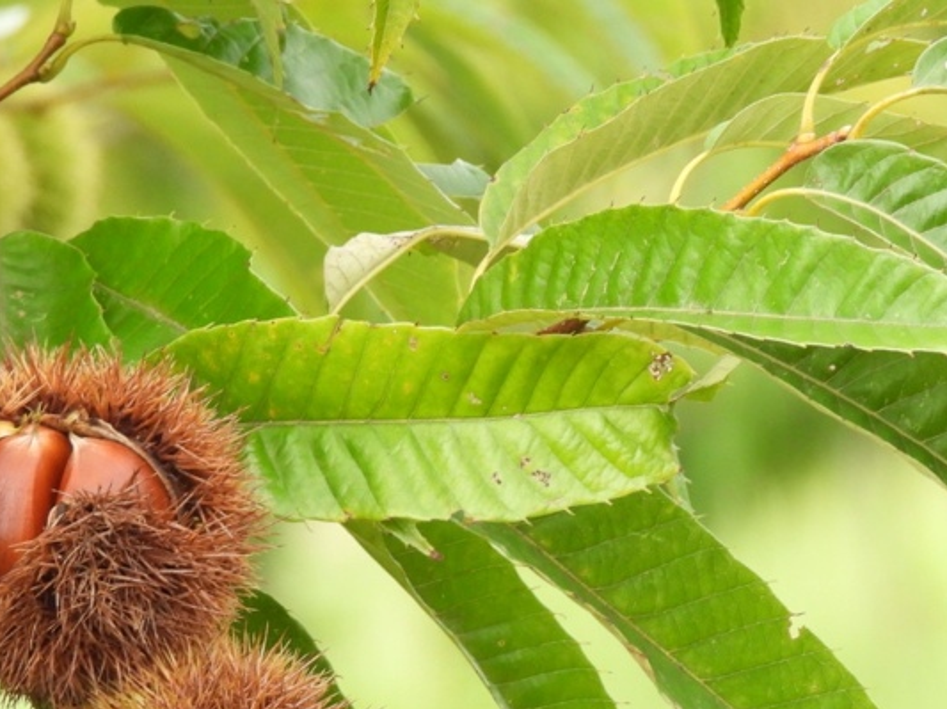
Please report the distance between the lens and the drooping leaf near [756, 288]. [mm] Approximately 475 mm.
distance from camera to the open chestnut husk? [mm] Approximately 501 mm.
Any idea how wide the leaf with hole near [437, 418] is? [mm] Approximately 34 mm.
